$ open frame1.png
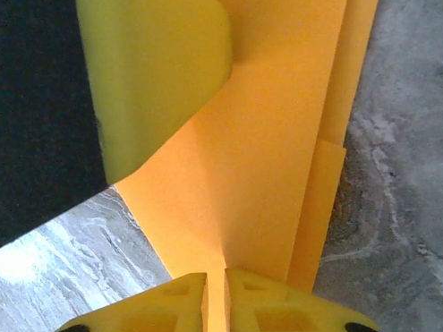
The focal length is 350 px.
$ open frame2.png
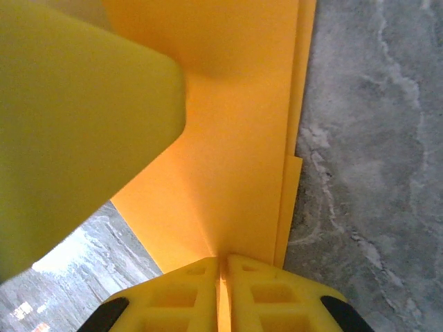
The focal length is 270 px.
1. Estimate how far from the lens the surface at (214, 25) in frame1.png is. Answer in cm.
Approximately 6.7 centimeters.
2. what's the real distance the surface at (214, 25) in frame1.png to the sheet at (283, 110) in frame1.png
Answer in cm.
Approximately 2.4 centimeters.
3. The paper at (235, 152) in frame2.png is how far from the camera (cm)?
Approximately 7.4 centimeters.
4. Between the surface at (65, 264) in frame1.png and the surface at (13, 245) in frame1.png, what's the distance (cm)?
Approximately 3.8 centimeters.
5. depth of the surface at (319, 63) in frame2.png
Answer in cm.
Approximately 6.0 centimeters.
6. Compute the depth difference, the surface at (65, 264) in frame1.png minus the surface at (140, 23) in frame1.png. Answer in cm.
Approximately 10.1 centimeters.
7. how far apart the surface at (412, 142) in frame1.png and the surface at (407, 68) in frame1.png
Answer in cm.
Approximately 1.5 centimeters.
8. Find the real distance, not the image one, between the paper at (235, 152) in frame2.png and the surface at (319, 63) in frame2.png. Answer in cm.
Approximately 3.0 centimeters.
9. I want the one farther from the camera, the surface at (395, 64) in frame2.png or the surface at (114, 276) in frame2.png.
The surface at (114, 276) in frame2.png.
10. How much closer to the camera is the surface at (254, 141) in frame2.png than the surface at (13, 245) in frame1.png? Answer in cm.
9.7 centimeters.
